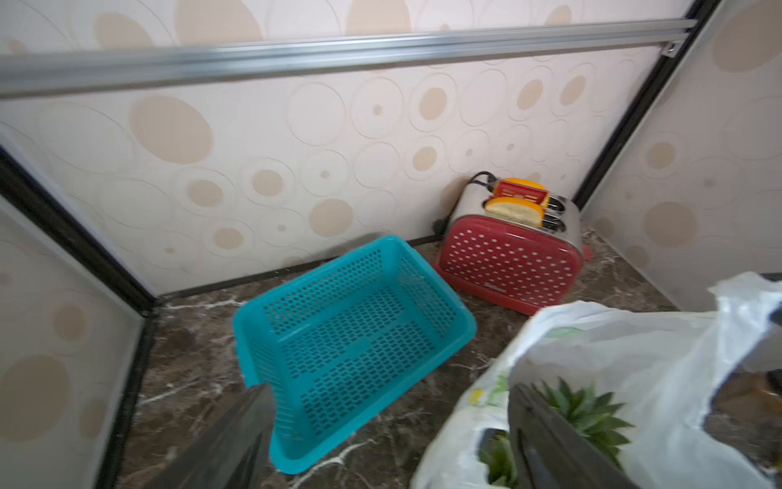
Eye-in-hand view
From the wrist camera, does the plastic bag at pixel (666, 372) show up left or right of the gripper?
Right, I think.
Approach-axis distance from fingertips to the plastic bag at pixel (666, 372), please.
Still 10.8 centimetres.
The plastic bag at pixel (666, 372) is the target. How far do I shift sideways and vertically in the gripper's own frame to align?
You'd move 25.1 centimetres right and 11.9 centimetres down.
